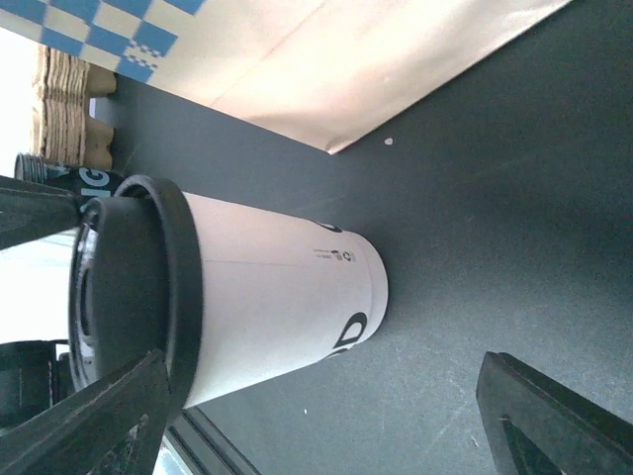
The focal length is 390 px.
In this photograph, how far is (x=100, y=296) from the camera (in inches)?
4.07

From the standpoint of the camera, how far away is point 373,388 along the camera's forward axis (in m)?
0.20

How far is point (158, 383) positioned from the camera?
90 mm

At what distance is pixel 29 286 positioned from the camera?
2.173 feet

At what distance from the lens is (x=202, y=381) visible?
0.11 meters

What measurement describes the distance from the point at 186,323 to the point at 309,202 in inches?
5.49

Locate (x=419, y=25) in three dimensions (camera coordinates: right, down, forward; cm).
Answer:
(3.7, -7.3, 13.1)

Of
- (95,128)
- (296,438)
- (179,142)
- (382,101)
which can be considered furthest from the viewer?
(95,128)

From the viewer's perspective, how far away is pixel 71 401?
2.65 inches

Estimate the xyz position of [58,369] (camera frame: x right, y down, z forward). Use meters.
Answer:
(-0.276, 0.142, 0.417)

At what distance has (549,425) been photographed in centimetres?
6.6

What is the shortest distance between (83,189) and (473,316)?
439mm

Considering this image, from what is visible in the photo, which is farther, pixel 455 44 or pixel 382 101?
pixel 382 101

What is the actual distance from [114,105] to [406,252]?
0.52m

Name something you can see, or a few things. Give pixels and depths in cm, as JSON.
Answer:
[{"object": "takeout coffee", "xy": [277, 297], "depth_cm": 12.8}]

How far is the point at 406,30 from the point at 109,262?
12.1 cm

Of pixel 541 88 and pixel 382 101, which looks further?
pixel 382 101

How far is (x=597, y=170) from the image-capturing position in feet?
0.42
